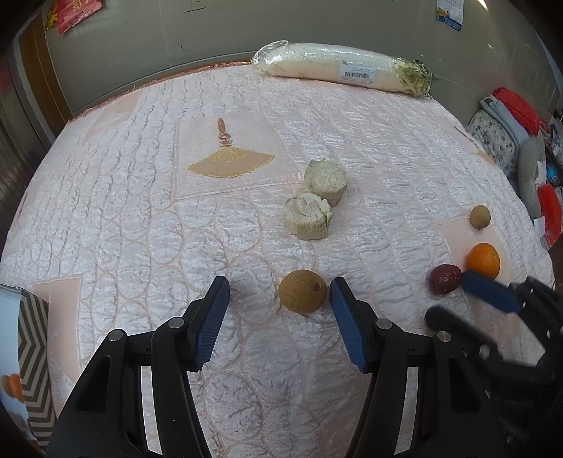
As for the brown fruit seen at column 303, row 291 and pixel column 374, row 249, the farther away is pixel column 374, row 249.
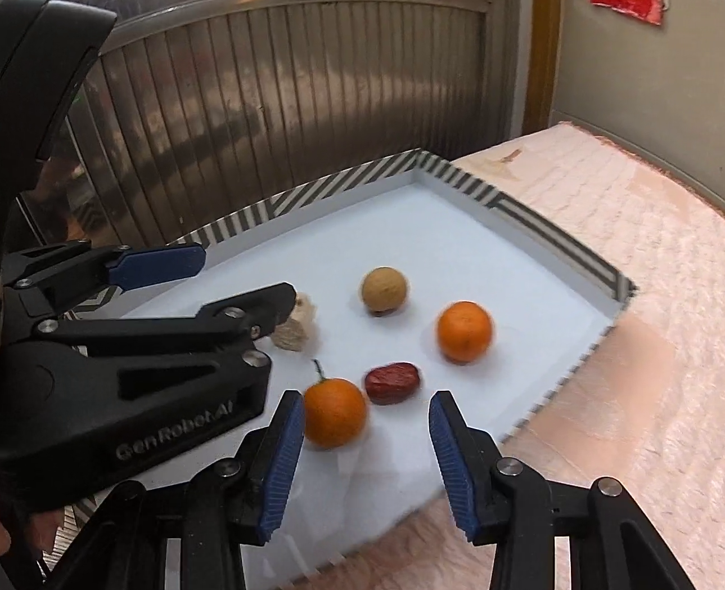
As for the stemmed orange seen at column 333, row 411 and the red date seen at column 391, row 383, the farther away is the red date.
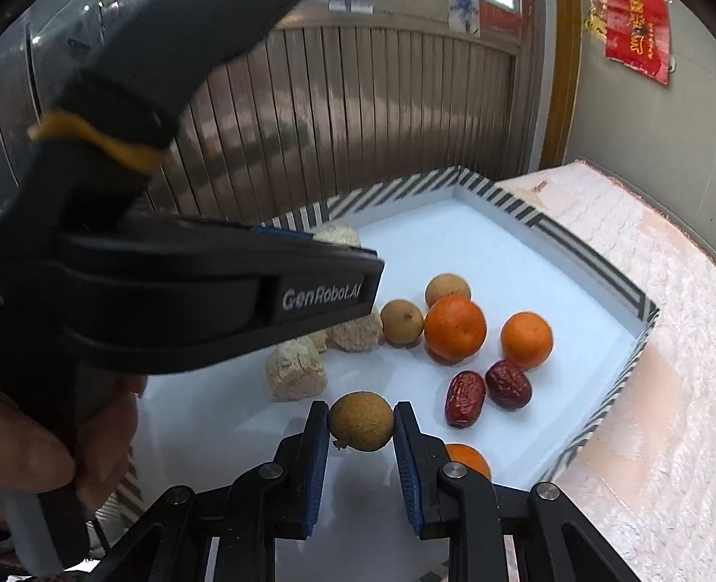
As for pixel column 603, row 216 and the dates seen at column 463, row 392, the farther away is pixel column 603, row 216.
